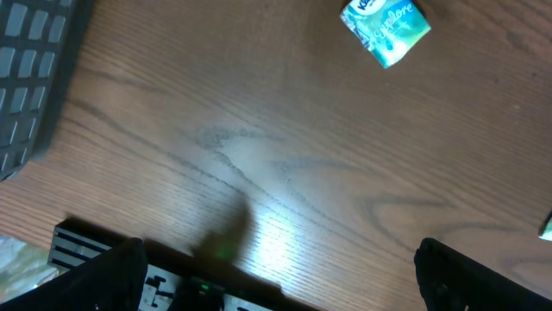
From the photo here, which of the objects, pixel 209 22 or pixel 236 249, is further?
pixel 236 249

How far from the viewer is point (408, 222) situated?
345mm

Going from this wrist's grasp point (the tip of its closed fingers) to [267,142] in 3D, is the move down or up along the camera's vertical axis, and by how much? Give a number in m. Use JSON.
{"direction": "up", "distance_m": 0.050}

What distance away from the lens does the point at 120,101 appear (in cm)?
32.6

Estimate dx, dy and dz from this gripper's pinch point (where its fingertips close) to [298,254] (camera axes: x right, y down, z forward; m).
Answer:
(0.029, 0.092, 0.263)

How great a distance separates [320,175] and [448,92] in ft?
0.56

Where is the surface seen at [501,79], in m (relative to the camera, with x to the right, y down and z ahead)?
(0.249, -0.085, 0.308)

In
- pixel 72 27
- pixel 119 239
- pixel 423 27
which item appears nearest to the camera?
pixel 423 27

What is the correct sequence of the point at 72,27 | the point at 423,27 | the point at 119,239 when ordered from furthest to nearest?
the point at 119,239 → the point at 72,27 → the point at 423,27

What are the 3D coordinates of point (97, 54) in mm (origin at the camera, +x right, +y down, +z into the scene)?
(-205, -115, 316)

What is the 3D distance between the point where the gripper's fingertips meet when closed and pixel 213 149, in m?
0.25

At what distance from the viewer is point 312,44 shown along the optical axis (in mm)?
306

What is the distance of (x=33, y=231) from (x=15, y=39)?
0.852ft

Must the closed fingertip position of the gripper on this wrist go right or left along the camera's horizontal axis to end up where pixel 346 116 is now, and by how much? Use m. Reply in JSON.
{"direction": "right", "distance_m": 0.080}

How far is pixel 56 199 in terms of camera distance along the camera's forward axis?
354 mm

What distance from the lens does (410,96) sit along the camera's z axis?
31.4 centimetres

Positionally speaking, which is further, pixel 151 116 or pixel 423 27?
pixel 151 116

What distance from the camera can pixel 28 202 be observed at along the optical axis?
1.167 feet

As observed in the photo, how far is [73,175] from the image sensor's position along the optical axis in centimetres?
34.6

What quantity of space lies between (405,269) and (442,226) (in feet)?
0.23

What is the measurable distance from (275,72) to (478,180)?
272mm

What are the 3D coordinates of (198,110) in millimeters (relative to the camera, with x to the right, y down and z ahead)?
(-91, -53, 324)

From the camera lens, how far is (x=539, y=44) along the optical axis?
0.30 m

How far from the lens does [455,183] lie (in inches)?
13.10

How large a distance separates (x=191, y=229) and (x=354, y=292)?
0.23 metres
